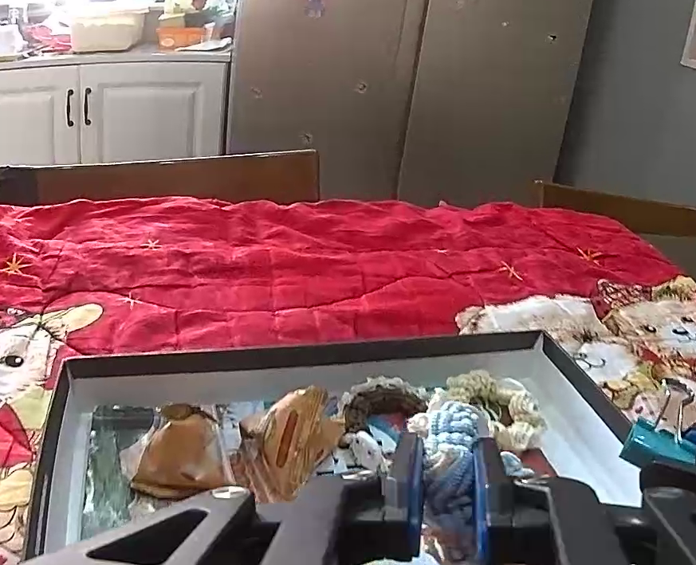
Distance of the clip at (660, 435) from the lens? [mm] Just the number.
174

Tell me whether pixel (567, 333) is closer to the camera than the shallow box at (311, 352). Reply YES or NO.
NO.

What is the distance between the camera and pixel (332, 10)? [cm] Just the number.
130.2

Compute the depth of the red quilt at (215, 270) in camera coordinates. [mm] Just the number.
505

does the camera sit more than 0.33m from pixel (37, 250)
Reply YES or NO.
YES.

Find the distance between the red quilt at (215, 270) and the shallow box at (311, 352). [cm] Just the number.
18.1

